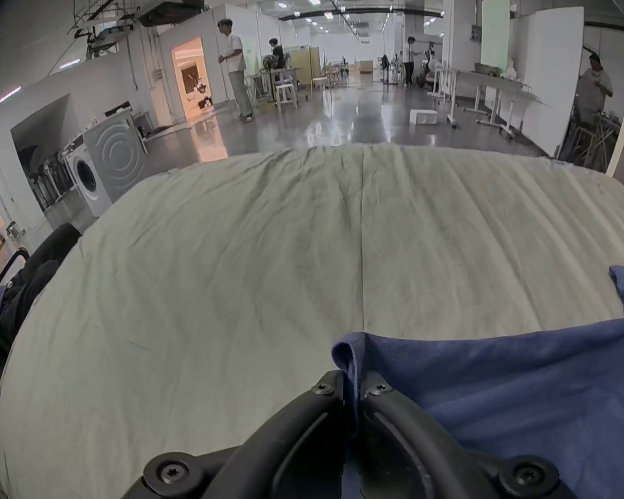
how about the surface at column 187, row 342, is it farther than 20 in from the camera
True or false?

False

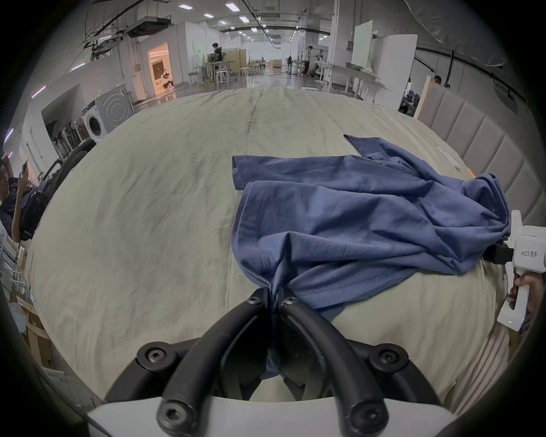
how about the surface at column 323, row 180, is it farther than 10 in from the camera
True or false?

False

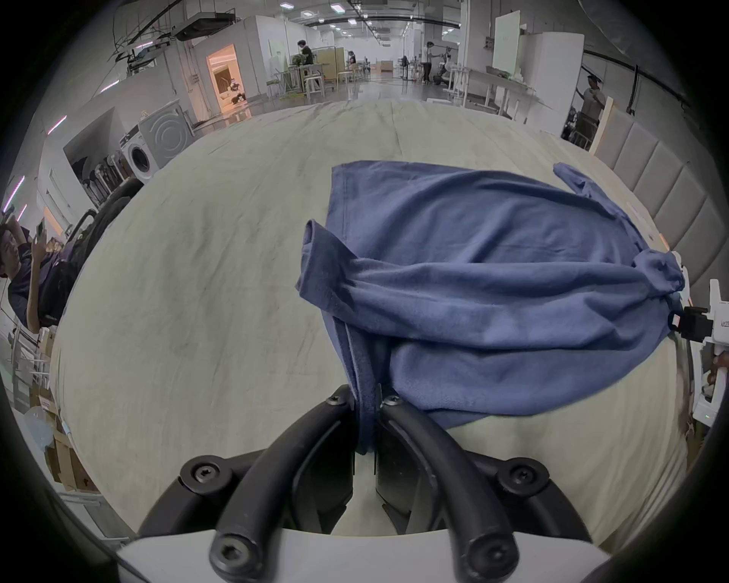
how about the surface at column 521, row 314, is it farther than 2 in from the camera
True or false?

True

